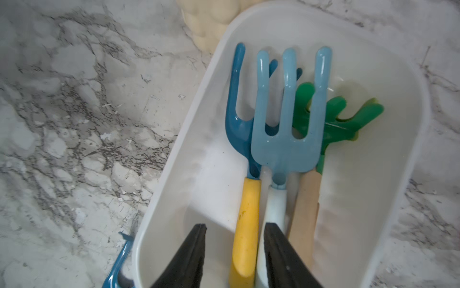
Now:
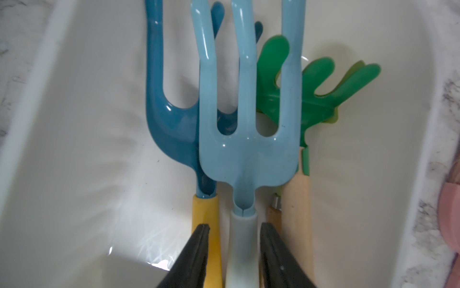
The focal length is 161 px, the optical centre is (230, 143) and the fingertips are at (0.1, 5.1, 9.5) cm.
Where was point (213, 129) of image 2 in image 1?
[262, 130]
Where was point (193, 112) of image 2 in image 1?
[250, 123]
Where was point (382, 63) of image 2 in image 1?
[386, 103]
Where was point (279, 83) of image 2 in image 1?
[310, 107]
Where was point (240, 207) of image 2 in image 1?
[276, 183]
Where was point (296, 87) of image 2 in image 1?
[322, 107]
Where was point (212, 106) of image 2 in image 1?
[263, 115]
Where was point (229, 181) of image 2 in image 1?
[270, 166]
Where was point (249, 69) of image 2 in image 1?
[290, 94]
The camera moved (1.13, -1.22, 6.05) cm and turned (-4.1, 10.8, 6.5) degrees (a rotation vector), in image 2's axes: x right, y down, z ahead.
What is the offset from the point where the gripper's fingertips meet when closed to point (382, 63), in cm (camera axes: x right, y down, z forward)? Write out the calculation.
In image 1: (386, 103)
Lens distortion: small
Corrected for the turn = (386, 103) rotated by (4.1, -10.8, -6.5) degrees = (333, 83)
Shift in x = 333 - 382 = -49 px
Pixels from centre = 333 - 230 = 103 px
Depth = (focal length × move right - pixels from centre × move ahead) / shift = (161 × 1.13 - 103 × 6.05) / (-49) = (181.93 - 623.15) / (-49) = -441.22 / (-49) = 9.0 cm
Right of the camera ≈ 8.5 cm
Down from the camera ≈ -4.1 cm
Offset = (right, down, depth) - fingertips = (8.5, -4.1, 9.0) - (0.1, 5.1, 9.5) = (8.4, -9.2, -0.5) cm
Between the fingers? no
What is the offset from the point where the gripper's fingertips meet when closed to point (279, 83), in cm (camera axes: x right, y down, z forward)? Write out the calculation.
In image 1: (310, 107)
Lens distortion: small
Corrected for the turn = (310, 107) rotated by (4.1, -10.8, -6.5) degrees = (271, 91)
Shift in x = 271 - 279 = -8 px, too small to triangulate
Estimated depth ≈ 10.3 cm
Right of the camera ≈ 3.1 cm
Down from the camera ≈ -3.6 cm
Offset = (right, down, depth) - fingertips = (3.1, -3.6, 10.3) - (0.1, 5.1, 9.5) = (3.0, -8.7, 0.8) cm
Between the fingers? no
